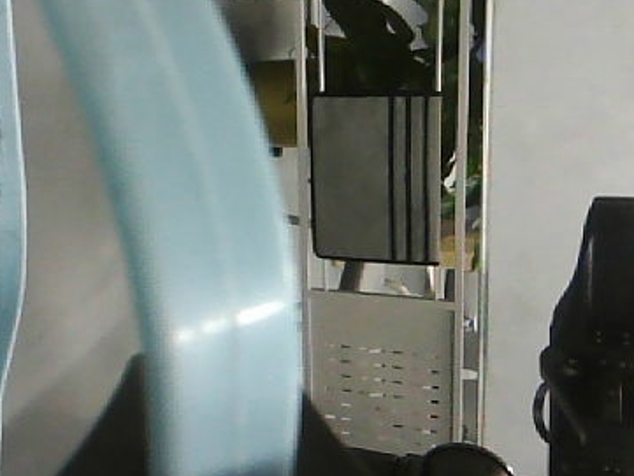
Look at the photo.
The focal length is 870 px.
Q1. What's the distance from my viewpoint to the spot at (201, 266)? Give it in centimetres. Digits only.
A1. 8

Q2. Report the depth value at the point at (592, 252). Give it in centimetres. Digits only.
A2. 43

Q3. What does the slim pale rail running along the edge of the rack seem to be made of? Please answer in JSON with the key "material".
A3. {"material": "metal"}

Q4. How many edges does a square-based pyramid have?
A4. Eight edges

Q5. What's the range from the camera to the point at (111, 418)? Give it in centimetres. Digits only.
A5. 10

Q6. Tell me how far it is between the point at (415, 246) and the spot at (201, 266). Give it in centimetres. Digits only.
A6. 198

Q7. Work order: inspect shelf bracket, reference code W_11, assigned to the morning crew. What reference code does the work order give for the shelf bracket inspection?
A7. The reference code is W_11.

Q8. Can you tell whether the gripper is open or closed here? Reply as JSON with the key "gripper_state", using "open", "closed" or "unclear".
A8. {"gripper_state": "unclear"}

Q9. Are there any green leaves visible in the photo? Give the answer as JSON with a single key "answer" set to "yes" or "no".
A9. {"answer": "yes"}

